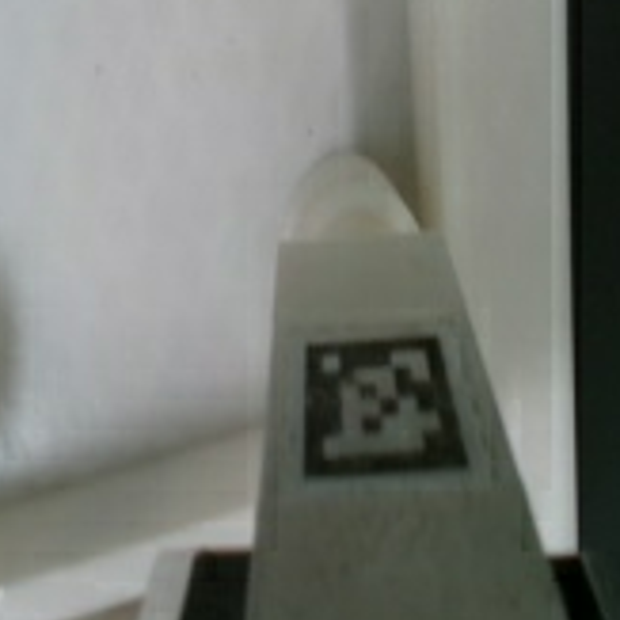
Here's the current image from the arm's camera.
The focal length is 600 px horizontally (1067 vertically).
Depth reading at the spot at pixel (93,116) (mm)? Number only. 140
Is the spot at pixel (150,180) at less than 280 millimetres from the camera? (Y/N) Y
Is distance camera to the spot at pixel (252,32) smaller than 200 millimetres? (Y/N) Y
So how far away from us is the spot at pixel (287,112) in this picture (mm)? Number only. 142
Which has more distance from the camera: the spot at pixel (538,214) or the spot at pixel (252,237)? spot at pixel (252,237)
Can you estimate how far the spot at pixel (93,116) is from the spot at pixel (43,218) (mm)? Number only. 18
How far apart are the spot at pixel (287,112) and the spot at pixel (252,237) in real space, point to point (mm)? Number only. 19
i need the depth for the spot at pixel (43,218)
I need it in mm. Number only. 143
